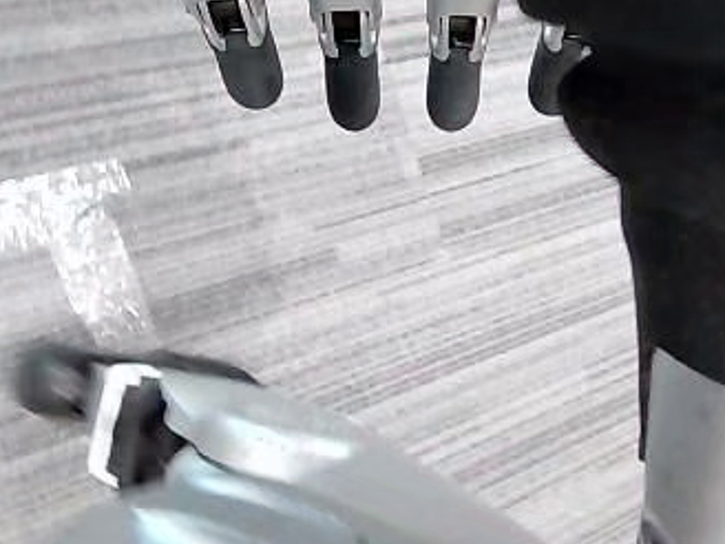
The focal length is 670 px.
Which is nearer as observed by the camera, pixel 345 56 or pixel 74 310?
pixel 345 56

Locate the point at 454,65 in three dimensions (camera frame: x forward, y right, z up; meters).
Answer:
(0.183, 0.026, 0.057)

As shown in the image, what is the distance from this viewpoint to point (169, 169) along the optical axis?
0.550 meters

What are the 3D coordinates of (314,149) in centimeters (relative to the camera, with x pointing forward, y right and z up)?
(58.2, -3.9, 10.6)

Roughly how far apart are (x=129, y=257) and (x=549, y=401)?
40.7 cm

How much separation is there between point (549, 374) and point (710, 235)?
62.1 cm

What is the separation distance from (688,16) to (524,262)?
23.95 inches

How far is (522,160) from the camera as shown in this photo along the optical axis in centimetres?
64.3

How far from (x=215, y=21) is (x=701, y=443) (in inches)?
5.67

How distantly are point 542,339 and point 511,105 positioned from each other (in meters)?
0.231

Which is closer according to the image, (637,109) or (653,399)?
(637,109)

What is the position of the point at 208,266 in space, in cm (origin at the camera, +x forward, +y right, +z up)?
(55.7, -12.3, 0.4)

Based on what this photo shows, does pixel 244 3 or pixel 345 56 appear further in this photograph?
pixel 345 56

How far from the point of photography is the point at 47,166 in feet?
1.736

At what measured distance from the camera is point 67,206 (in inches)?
20.95

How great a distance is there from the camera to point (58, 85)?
1.745 ft

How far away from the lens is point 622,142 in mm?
59

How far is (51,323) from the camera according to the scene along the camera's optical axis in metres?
0.529

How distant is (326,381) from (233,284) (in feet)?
0.375

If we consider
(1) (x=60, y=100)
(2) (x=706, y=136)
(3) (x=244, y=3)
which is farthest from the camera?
(1) (x=60, y=100)

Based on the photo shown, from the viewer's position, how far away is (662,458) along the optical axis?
0.078 meters

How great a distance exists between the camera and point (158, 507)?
158 millimetres

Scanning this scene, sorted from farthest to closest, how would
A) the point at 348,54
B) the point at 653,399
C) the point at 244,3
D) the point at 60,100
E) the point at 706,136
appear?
the point at 60,100, the point at 348,54, the point at 244,3, the point at 653,399, the point at 706,136
